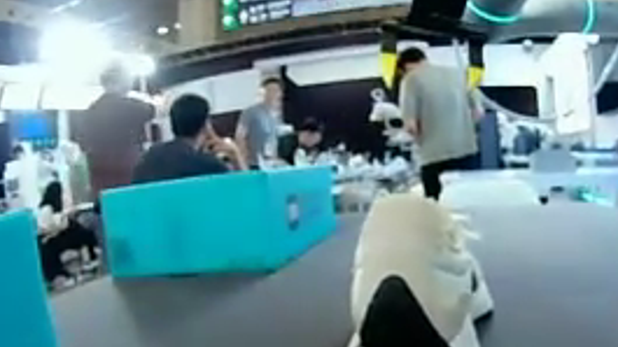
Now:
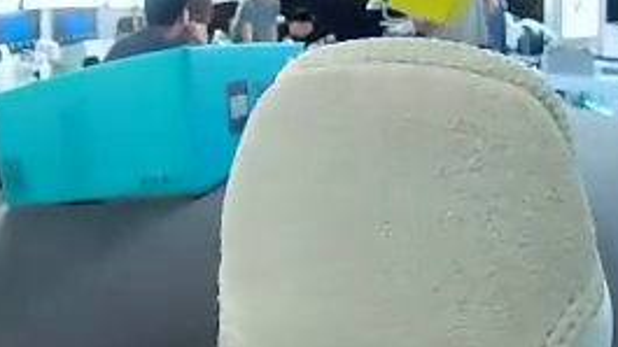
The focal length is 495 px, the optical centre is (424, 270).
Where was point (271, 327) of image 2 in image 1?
[378, 257]
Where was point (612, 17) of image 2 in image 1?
[601, 108]
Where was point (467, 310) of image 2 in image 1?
[420, 249]
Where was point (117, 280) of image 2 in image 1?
[240, 309]
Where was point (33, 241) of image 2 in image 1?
[156, 293]
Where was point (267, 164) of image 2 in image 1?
[376, 222]
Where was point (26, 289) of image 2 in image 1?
[173, 315]
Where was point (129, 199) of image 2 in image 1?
[219, 272]
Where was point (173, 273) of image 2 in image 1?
[275, 305]
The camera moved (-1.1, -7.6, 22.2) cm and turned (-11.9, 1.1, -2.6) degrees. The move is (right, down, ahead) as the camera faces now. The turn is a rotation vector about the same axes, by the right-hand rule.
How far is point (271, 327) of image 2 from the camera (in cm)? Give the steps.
Same point in image 1: (378, 257)
Lens distortion: small
Without the rotation = (378, 257) rotated by (11.9, -1.1, 2.6) degrees = (370, 150)
Parallax in y = 150 - 327 = -177 px
Pixels from centre = 150 - 270 = -120 px
Depth = (focal length * move down - pixels from centre * move ahead) / parallax = (495 * (-7.6) - (-120) * 22.2) / (-177) = (-3762 - (-2664)) / (-177) = -1098 / (-177) = 6.2 cm
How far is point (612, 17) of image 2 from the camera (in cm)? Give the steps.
Same point in image 1: (601, 108)
Lens distortion: too large to triangulate
Depth ~ 499.9 cm
